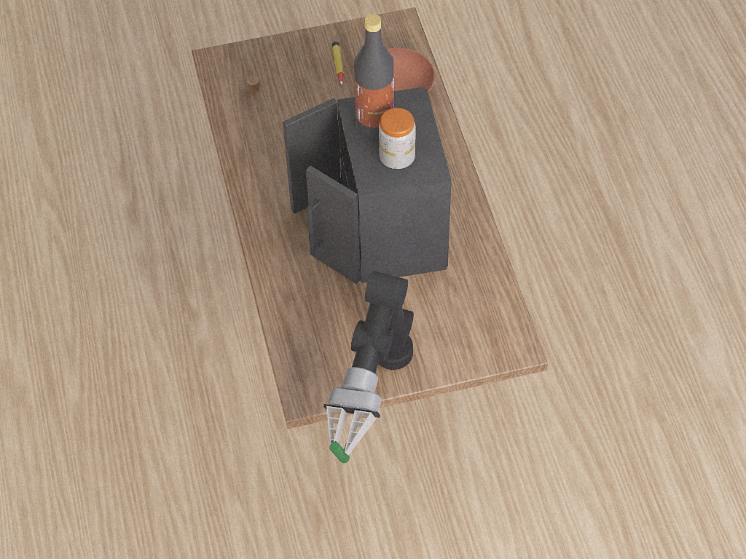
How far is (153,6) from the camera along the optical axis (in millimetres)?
4819

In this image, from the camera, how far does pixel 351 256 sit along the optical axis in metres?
3.248

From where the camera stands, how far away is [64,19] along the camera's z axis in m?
4.794

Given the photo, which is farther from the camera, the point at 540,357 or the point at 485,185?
the point at 485,185

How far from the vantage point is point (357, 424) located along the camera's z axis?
9.704 ft

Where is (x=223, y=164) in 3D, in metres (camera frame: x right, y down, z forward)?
(-0.330, -0.254, 3.510)

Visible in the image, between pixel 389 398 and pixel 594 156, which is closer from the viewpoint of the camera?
pixel 389 398

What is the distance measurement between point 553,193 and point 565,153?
15.1 centimetres

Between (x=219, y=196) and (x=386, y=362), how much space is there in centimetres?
136.0

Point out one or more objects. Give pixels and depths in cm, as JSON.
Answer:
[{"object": "bottle", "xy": [373, 80], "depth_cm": 301.5}, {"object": "cylinder", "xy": [339, 452], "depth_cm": 291.9}]

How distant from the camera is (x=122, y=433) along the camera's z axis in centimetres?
397.4

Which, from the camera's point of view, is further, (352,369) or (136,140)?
(136,140)

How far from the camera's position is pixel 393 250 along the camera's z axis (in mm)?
3247

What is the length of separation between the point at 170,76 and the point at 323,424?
1.260 metres

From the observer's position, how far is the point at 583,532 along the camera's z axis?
12.470 feet

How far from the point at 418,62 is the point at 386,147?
625 millimetres

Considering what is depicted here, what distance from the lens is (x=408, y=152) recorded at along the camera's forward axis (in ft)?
10.106

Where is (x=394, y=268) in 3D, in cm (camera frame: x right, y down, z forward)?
(4.5, -2.2, 330.2)
